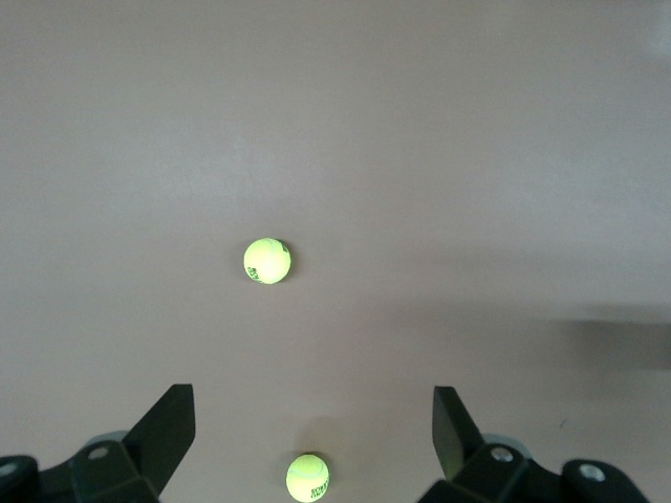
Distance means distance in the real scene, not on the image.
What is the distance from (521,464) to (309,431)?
62.6 centimetres

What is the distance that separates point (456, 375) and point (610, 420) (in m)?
0.266

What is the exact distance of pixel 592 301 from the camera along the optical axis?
2.083 ft

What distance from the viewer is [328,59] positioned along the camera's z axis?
1.959 ft

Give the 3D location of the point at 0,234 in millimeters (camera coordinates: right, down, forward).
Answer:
(-538, -35, 641)

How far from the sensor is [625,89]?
594 millimetres

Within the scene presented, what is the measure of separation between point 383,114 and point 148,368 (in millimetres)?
552

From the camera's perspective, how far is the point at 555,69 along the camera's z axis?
0.592 m

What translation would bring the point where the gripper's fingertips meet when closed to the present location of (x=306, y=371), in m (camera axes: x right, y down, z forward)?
(-0.042, 0.125, 0.496)

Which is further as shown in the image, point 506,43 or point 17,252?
point 17,252

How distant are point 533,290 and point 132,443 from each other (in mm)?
634

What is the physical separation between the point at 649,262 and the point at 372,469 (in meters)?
0.554

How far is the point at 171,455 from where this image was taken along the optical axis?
0.132 metres

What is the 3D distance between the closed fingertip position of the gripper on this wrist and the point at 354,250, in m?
0.475

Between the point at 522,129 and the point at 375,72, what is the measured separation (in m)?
0.235

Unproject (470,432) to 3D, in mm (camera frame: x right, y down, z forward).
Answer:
(38, 52, 118)

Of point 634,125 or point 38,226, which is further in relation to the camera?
point 38,226

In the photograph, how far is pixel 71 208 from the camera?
63.4 centimetres

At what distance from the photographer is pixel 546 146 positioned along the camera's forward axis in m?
0.606

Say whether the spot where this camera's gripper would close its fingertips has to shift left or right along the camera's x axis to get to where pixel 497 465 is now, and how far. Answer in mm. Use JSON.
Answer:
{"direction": "right", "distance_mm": 50}

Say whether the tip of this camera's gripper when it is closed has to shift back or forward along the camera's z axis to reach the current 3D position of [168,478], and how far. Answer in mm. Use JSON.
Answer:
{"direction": "back", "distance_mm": 35}

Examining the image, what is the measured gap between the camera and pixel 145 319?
0.655m

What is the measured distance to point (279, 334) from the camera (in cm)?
65.3

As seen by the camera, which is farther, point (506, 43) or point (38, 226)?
point (38, 226)

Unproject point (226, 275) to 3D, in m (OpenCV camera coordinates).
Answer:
(-0.177, 0.030, 0.642)
